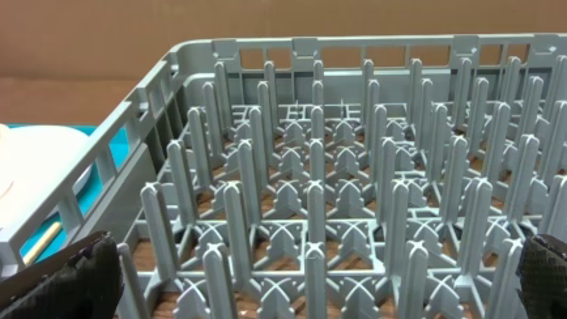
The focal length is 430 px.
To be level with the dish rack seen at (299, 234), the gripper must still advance nineteen centimetres.
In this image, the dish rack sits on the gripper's left.
